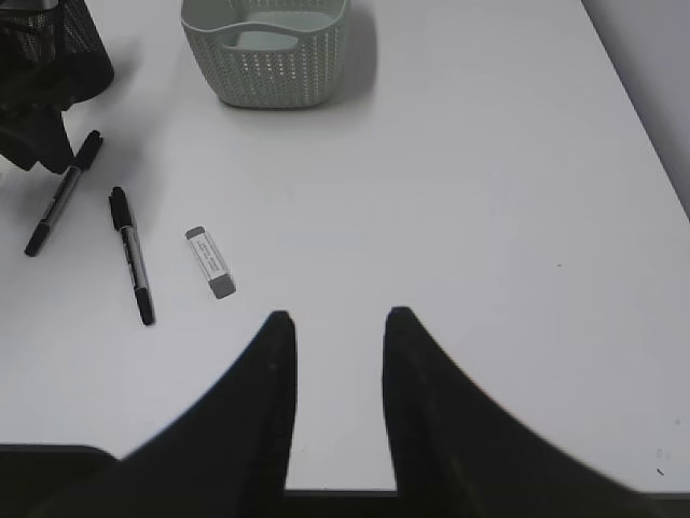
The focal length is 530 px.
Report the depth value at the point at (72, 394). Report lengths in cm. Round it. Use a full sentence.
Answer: The camera sees the point at (72, 394) at a depth of 34 cm.
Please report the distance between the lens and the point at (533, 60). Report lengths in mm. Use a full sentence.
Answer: From the viewpoint of this photo, the point at (533, 60) is 544 mm away.
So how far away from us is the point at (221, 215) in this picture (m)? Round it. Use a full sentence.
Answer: The range from the camera to the point at (221, 215) is 0.43 m.
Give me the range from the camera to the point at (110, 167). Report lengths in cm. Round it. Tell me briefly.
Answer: The point at (110, 167) is at a depth of 47 cm.
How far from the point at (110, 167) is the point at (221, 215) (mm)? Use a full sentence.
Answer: The segment joining the point at (221, 215) and the point at (110, 167) has a length of 120 mm.
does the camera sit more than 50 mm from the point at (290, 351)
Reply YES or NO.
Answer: YES
